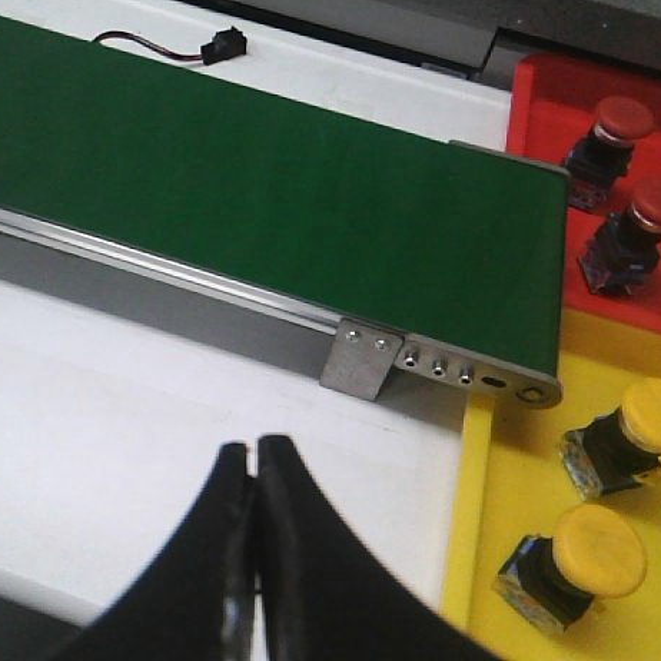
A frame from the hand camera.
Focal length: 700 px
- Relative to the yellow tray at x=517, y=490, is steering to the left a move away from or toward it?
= away from
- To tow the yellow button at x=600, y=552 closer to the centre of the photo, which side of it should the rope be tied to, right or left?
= left
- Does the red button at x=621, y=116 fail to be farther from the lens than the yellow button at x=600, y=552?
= no
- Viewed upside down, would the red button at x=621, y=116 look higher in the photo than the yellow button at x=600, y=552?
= no
